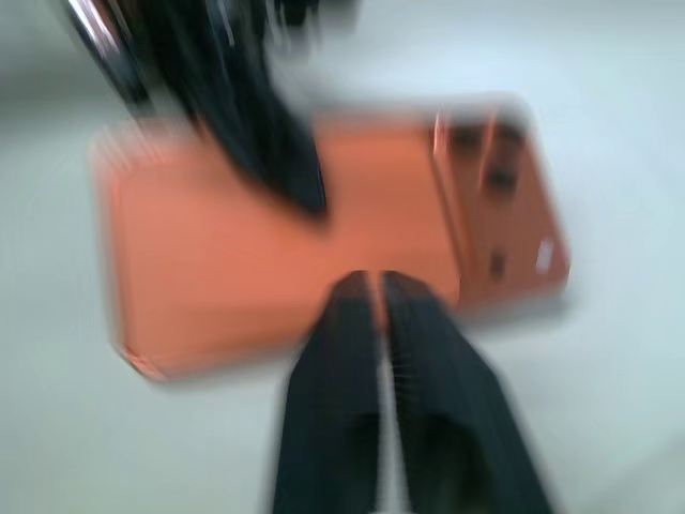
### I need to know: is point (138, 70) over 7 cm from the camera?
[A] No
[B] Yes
B

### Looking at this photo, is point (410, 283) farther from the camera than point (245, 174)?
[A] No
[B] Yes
A

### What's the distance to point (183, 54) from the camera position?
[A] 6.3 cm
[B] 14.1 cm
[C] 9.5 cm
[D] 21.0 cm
B

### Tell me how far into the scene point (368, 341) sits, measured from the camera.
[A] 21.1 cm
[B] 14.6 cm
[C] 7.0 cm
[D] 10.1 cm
C

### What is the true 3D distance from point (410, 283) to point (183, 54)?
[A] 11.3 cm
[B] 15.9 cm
A

